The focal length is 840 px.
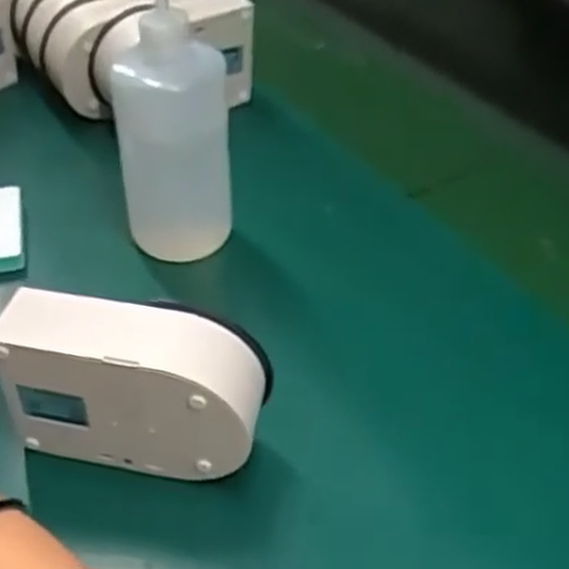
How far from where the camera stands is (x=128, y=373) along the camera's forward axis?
40.9cm

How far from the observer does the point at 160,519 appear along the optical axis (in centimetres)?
47.3

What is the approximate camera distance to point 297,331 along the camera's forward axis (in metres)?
0.626

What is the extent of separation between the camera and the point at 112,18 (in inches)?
28.10

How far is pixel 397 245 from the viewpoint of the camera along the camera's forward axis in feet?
2.153

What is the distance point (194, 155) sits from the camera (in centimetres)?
54.3

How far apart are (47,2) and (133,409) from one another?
47.2cm

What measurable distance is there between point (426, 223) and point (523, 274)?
81mm

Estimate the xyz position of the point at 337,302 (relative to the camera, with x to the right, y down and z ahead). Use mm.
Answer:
(38, 14, 635)

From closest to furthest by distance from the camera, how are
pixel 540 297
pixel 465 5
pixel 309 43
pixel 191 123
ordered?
pixel 191 123 < pixel 540 297 < pixel 309 43 < pixel 465 5

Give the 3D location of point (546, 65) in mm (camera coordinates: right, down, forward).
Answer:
(267, -225, 913)

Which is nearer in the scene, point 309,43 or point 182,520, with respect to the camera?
point 182,520

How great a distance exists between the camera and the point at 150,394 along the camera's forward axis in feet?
1.368

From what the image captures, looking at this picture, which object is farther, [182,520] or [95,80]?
[95,80]

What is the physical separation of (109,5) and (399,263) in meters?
0.334

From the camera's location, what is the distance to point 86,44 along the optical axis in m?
0.719

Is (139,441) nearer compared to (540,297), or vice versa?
(139,441)

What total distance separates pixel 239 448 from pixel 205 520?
0.068m

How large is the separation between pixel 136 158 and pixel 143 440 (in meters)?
0.213

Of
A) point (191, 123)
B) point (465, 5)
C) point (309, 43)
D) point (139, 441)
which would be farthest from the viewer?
point (465, 5)

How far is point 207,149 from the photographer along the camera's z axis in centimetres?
53.9

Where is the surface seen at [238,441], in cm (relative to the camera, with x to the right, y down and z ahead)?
(-2.4, 8.1, 42.9)

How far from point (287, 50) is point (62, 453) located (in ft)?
1.889
